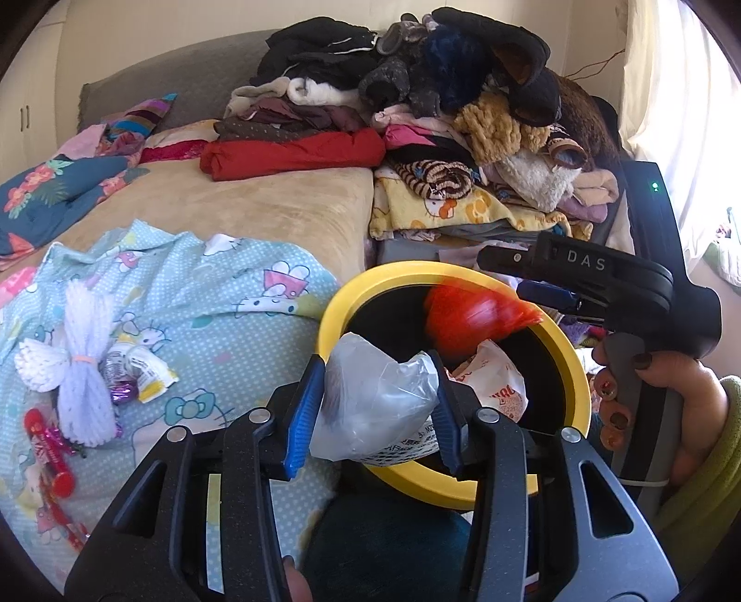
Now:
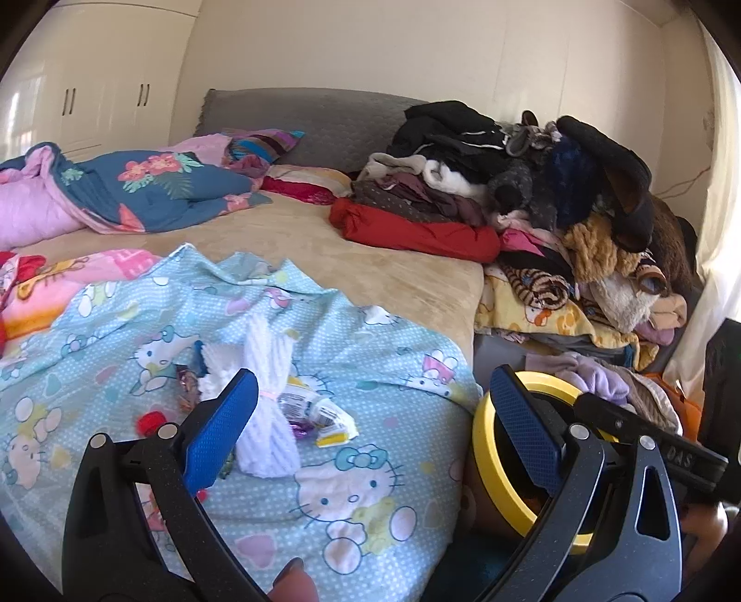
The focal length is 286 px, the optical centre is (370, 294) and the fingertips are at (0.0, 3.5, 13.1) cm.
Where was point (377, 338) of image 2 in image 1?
[216, 268]
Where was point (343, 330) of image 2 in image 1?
[184, 270]
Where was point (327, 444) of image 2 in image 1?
[148, 397]
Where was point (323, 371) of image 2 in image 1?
[155, 319]
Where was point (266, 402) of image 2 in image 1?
[80, 366]
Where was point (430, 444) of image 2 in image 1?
[271, 375]
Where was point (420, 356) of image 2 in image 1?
[259, 273]
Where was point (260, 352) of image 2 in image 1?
[74, 317]
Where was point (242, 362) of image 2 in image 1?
[64, 333]
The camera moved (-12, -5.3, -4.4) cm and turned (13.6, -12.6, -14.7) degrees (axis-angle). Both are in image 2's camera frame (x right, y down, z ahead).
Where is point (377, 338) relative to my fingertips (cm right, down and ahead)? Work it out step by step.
Match in image 1: (216, 268)
Lens distortion: too large to triangulate
Depth ≈ 39.2 cm
Right of the camera = (x − centre x) × depth / focal length = (377 − 370) × 39.2 / 286 = 1.0 cm
Down from the camera = (y − centre y) × depth / focal length = (338 − 294) × 39.2 / 286 = 6.0 cm
Offset = (right, down, depth) − fingertips = (1.0, 6.0, 39.2) − (0.0, 3.5, 13.1) = (1.0, 2.5, 26.1) cm
Between the fingers? no
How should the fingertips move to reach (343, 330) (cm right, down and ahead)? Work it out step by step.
Match in image 1: (184, 270)
Lens distortion: too large to triangulate
Depth ≈ 39.6 cm
Right of the camera = (x − centre x) × depth / focal length = (343 − 370) × 39.6 / 286 = -3.7 cm
Down from the camera = (y − centre y) × depth / focal length = (330 − 294) × 39.6 / 286 = 5.0 cm
Offset = (right, down, depth) − fingertips = (-3.7, 5.0, 39.6) − (0.0, 3.5, 13.1) = (-3.7, 1.5, 26.5) cm
Between the fingers? no
